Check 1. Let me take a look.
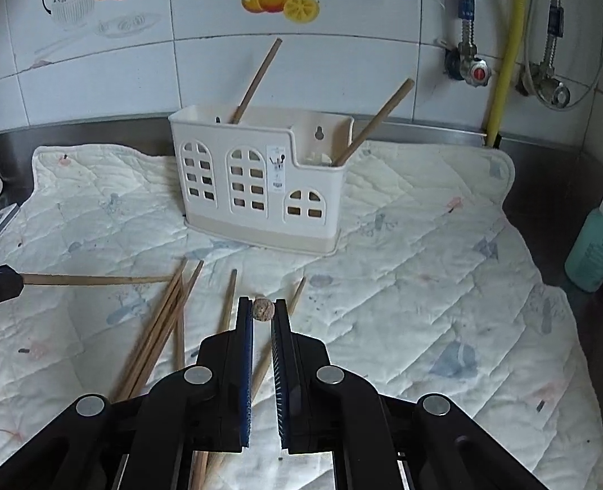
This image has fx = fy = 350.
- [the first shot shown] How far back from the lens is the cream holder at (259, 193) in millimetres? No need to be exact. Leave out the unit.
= 357
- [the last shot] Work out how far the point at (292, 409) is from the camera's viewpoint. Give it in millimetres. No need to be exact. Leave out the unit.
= 72
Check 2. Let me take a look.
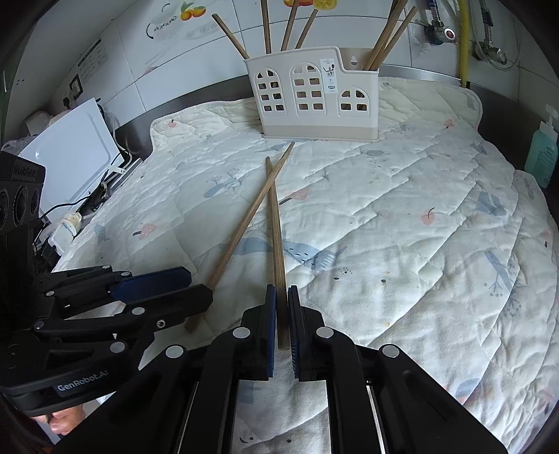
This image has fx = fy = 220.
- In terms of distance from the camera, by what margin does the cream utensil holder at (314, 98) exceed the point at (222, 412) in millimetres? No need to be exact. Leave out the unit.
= 208
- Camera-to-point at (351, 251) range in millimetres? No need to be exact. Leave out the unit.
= 149
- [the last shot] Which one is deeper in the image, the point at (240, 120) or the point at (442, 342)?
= point at (240, 120)
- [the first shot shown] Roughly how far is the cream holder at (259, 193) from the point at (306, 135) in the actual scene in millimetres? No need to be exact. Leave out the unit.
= 84
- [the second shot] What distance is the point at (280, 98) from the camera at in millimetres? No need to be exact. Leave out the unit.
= 271
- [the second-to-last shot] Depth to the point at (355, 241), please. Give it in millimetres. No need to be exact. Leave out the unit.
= 408
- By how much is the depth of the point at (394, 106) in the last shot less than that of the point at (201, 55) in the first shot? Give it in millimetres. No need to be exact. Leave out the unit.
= 99
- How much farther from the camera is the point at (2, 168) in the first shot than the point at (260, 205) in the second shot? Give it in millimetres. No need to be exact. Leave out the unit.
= 302
